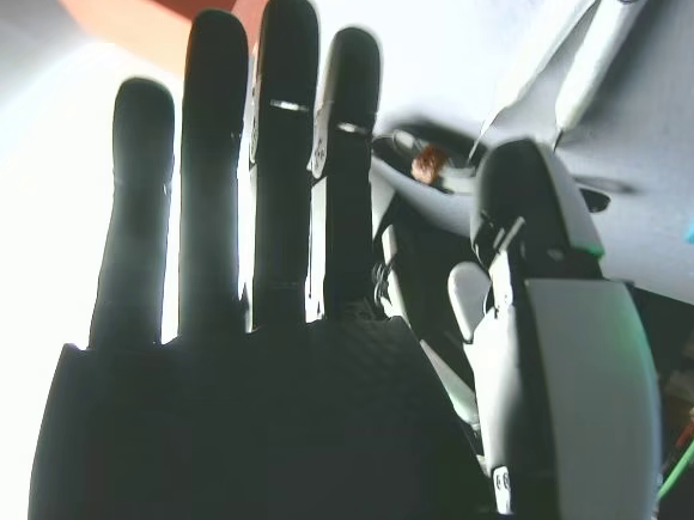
The surface at (576,75) closer than the surface at (579,136)?
(A) Yes
(B) No
(A)
which one closer to camera, the surface at (691,274) or the surface at (499,68)?
(A) the surface at (499,68)
(B) the surface at (691,274)
(A)
Now find how far the surface at (499,68) is from the surface at (691,274).
(A) 29.5cm
(B) 41.4cm
(C) 81.5cm
(D) 58.1cm
(B)
Give me the depth of the surface at (603,115).
(A) 50.0cm
(B) 89.1cm
(C) 28.1cm
(C)
